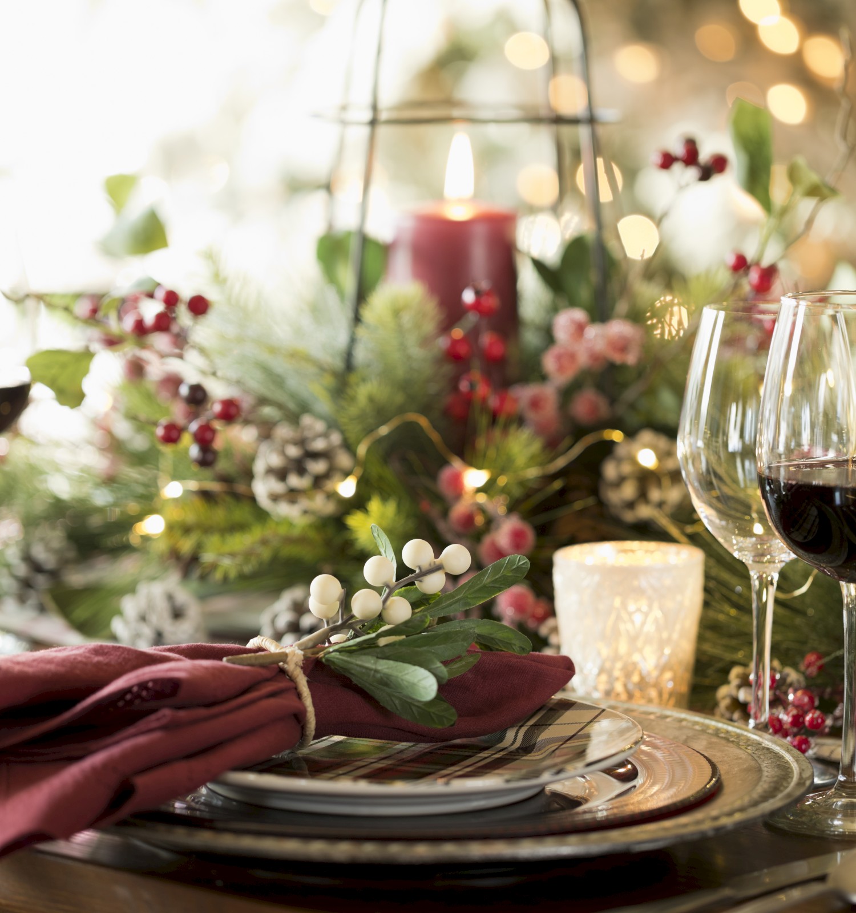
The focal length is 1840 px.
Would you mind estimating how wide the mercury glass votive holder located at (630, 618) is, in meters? about 0.077 meters
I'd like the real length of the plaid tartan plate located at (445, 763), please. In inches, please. about 6.9 inches
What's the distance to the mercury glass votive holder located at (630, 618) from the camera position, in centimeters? about 95.5 centimeters
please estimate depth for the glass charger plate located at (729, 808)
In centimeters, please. about 74.1 centimeters
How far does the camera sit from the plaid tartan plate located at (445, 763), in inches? about 30.0 inches
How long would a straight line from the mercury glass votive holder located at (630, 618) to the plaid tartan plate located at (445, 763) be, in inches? about 8.7 inches
